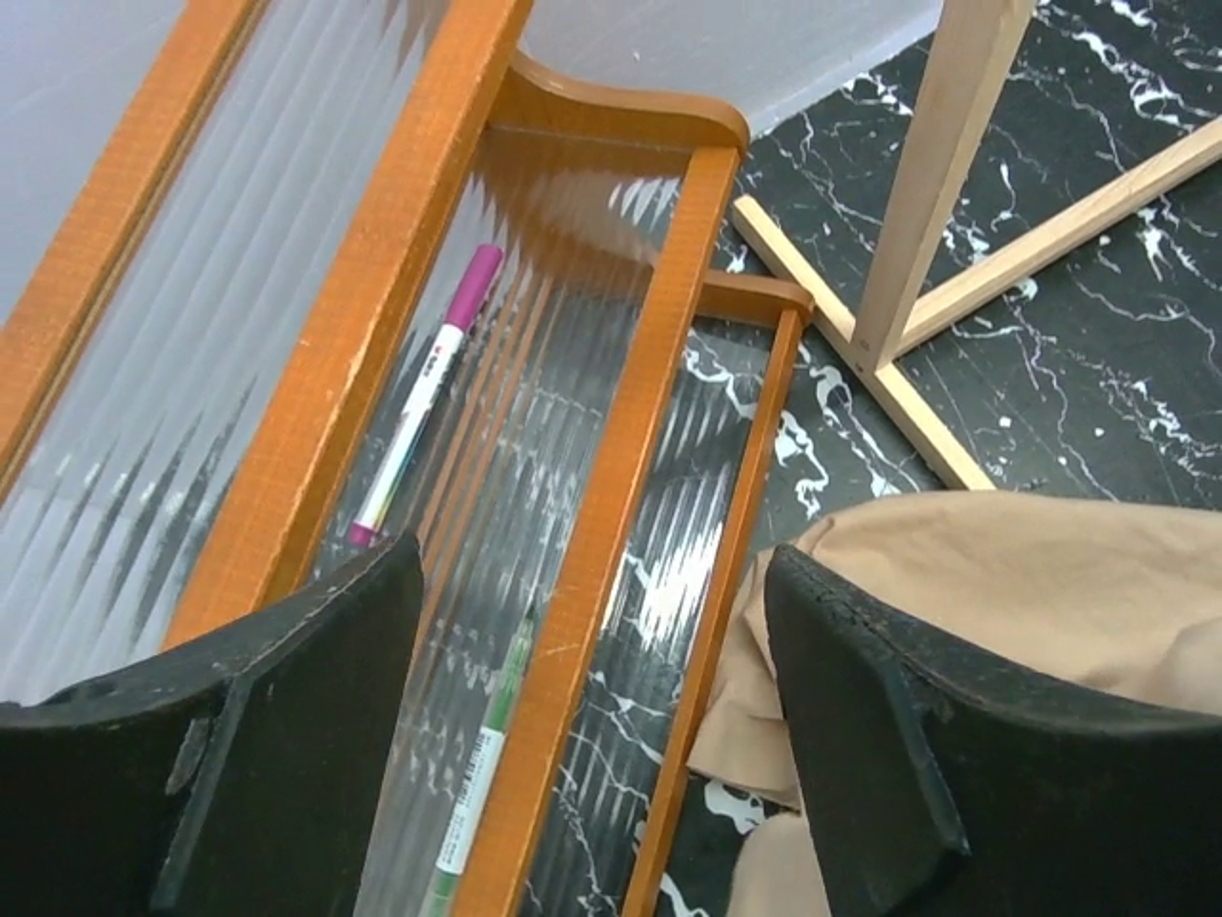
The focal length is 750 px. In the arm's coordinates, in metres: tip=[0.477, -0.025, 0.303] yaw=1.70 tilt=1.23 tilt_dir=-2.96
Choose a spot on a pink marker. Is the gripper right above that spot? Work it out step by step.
Pink marker: at (472, 287)
Spot straight below the gripper: (677, 675)
Offset right in the picture ≈ -0.075 m
Offset up in the picture ≈ 0.152 m
Picture right, in the arm's axes = (cos(yaw), sin(yaw)) = (cos(1.70), sin(1.70)) = (-0.129, 0.992)
Picture up, in the arm's axes = (-sin(yaw), cos(yaw)) = (-0.992, -0.129)
Move = offset right × picture right + offset up × picture up = -0.075 × (-0.129, 0.992) + 0.152 × (-0.992, -0.129) = (-0.141, -0.094) m
Goal = tip + move = (0.477, -0.025) + (-0.141, -0.094) = (0.336, -0.119) m
Length of the move = √((-0.141)² + (-0.094)²) = 0.169 m
Lined up (within 0.02 m)? 0.169 ≥ 0.02, so no
